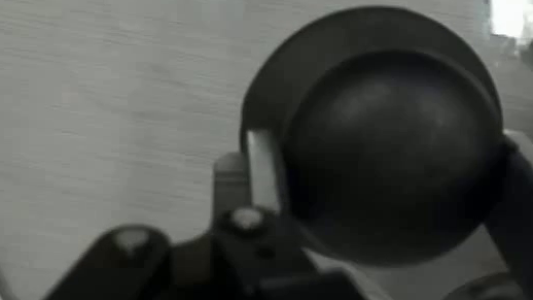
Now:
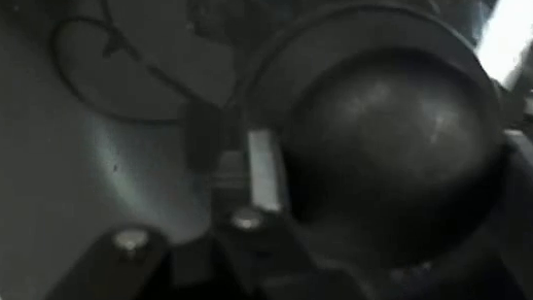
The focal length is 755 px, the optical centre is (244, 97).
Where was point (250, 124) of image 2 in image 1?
moved
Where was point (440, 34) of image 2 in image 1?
moved
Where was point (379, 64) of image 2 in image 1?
moved
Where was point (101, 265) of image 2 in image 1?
on the gripper
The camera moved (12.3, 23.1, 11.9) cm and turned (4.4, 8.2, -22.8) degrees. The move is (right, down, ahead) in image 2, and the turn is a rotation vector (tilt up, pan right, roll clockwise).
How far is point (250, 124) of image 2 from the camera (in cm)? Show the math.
Match in image 1: it moved, so can't triangulate
Estimated depth ≈ 17.3 cm
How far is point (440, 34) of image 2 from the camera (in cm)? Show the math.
Match in image 1: it moved, so can't triangulate
Estimated depth ≈ 16.7 cm
